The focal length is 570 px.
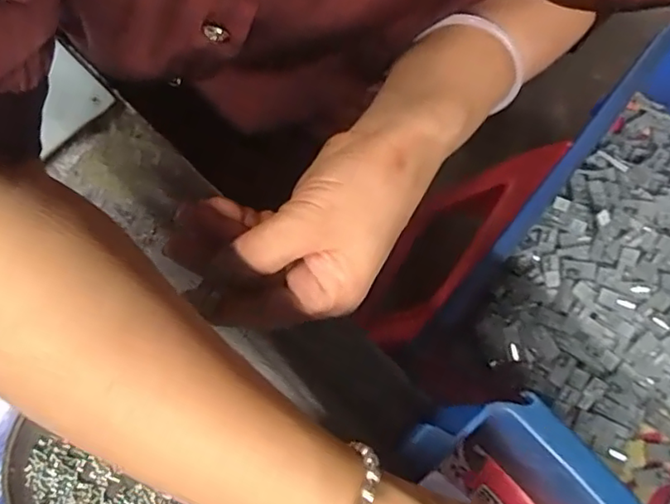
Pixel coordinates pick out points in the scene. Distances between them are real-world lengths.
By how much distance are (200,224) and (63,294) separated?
11.3 centimetres

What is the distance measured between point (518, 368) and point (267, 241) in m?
0.33

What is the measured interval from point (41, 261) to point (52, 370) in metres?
0.03

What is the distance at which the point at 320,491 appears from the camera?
0.599 ft

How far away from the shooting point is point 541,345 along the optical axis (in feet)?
1.69

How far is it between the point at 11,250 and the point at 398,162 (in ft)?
0.55

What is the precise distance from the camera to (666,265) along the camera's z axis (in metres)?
0.54

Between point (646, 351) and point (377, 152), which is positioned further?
point (646, 351)

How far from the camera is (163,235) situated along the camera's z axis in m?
0.32

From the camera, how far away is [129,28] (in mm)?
260

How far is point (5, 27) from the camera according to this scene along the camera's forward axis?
0.492 ft

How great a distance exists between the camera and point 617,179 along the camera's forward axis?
551 millimetres

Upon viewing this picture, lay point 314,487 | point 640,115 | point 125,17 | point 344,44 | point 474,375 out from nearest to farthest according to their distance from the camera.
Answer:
point 314,487 < point 125,17 < point 344,44 < point 474,375 < point 640,115

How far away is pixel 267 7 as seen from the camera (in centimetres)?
25.3

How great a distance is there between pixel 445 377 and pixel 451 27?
29.1 cm

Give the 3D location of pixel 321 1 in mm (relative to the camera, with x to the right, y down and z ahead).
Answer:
(-7, -113, 258)

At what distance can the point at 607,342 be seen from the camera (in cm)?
51.5

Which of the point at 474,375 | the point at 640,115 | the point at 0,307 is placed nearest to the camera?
the point at 0,307

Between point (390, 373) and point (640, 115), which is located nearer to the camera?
point (390, 373)

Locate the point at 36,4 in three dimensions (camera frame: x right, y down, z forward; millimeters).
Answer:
(-91, -76, 159)

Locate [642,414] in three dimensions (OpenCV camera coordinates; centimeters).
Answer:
(24.6, 13.4, 52.4)

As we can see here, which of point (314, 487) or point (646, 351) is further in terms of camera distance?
point (646, 351)

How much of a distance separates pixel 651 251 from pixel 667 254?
15 mm
